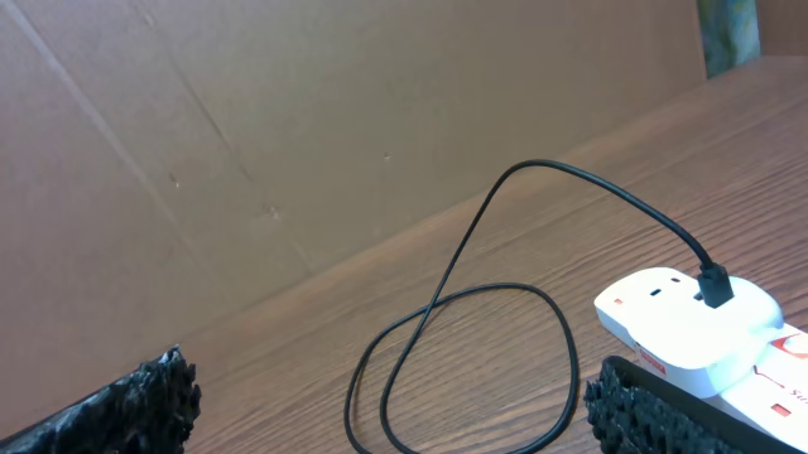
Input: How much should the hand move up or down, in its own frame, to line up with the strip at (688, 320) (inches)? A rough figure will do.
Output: 3 inches down.
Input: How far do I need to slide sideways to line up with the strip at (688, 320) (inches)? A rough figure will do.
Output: 6 inches right.
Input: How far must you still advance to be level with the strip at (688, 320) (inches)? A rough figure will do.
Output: ~4 inches.
